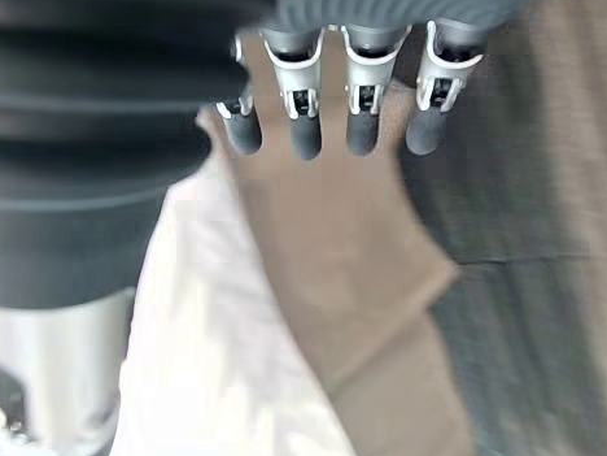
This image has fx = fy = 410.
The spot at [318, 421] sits 36.3 cm from the camera.
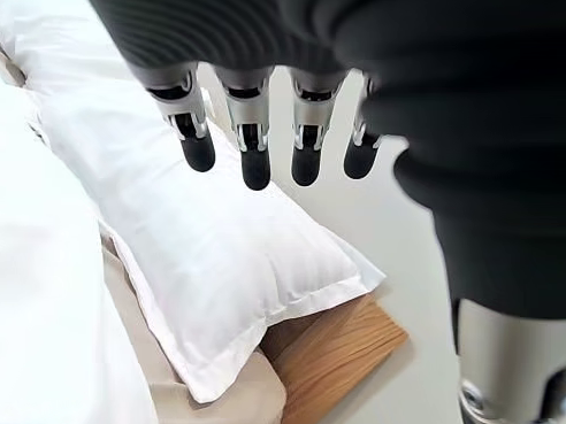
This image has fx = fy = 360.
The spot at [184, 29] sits 7.8 cm from the camera.
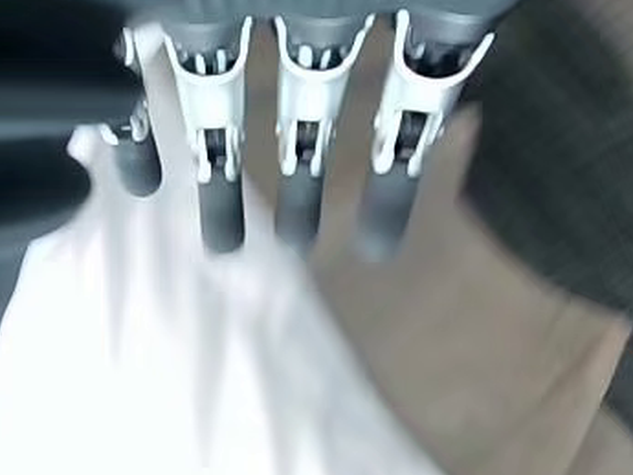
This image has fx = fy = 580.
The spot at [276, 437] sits 26.4 cm from the camera.
